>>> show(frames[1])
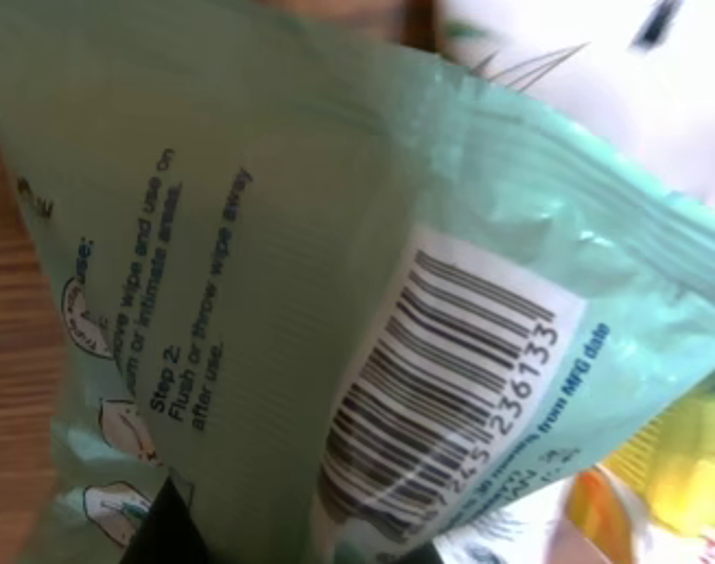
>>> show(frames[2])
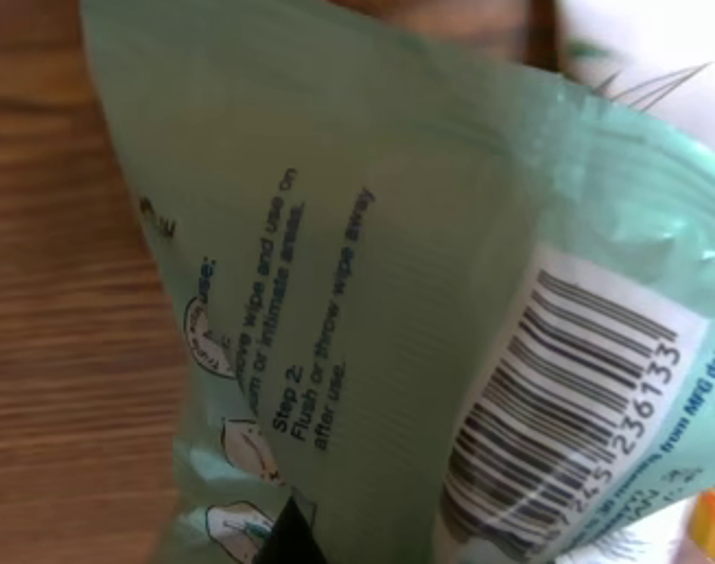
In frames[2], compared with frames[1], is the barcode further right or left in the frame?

right

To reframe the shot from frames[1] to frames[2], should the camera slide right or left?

left

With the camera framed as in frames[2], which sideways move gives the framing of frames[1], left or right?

right

